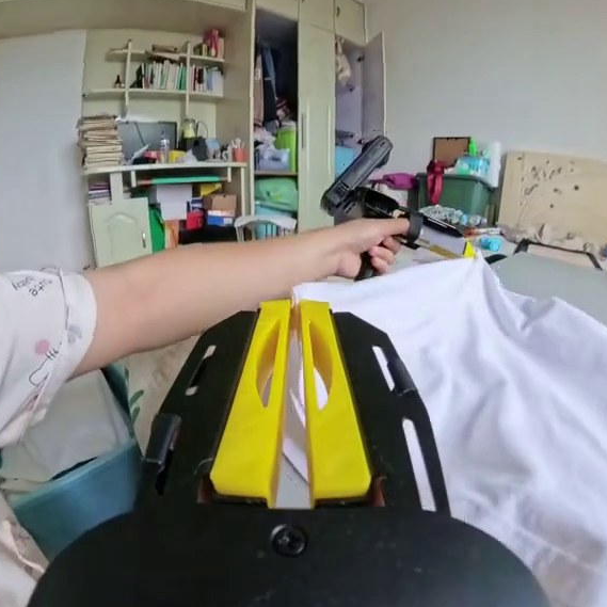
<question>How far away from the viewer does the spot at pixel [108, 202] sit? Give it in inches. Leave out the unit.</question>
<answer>73.5</answer>
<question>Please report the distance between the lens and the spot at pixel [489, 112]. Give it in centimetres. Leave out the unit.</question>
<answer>203.8</answer>
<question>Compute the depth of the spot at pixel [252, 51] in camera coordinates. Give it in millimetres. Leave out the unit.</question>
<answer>2086</answer>
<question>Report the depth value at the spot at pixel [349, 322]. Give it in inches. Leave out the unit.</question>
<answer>4.2</answer>
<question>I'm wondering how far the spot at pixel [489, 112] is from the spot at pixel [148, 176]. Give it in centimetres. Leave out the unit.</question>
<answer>290.6</answer>
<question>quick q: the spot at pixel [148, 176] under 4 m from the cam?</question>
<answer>Yes</answer>
